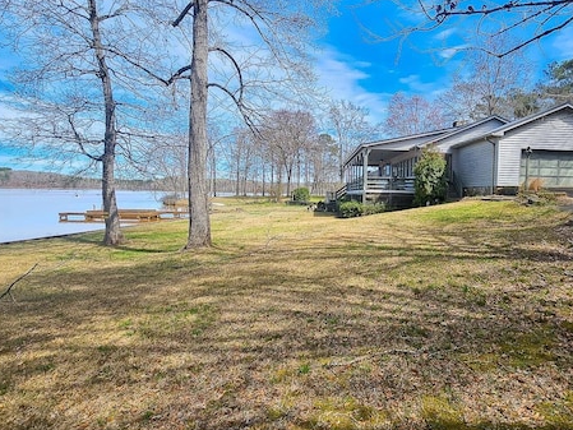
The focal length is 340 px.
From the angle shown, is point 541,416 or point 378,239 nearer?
point 541,416

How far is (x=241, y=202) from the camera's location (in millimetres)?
42843

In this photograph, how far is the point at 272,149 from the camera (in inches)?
407

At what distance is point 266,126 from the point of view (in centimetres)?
939

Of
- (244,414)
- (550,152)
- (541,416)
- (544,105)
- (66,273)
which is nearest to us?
(541,416)

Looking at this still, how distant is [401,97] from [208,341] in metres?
36.1

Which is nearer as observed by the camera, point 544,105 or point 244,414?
point 244,414

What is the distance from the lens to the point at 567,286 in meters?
4.00

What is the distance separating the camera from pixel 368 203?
18.3 meters

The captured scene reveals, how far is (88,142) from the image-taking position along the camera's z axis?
1086 centimetres

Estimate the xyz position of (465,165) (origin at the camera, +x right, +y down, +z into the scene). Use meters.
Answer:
(9.44, -2.63, 16.94)

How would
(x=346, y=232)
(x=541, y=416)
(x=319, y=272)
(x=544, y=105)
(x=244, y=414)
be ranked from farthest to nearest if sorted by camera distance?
(x=544, y=105) → (x=346, y=232) → (x=319, y=272) → (x=244, y=414) → (x=541, y=416)

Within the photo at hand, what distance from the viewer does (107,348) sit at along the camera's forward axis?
152 inches

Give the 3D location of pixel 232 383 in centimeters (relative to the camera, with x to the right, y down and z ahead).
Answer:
(-41, 137, 295)

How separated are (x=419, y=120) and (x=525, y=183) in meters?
21.9

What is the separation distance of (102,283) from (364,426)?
19.1ft

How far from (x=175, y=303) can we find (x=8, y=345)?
1726 millimetres

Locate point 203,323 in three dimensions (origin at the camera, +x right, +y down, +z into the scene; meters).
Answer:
(-0.95, 1.27, 4.30)

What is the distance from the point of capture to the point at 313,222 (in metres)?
15.7

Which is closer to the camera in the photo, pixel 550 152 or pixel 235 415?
pixel 235 415

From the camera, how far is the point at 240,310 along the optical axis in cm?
458

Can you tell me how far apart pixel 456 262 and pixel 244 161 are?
150 feet

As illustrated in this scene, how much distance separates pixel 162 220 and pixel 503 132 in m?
18.9
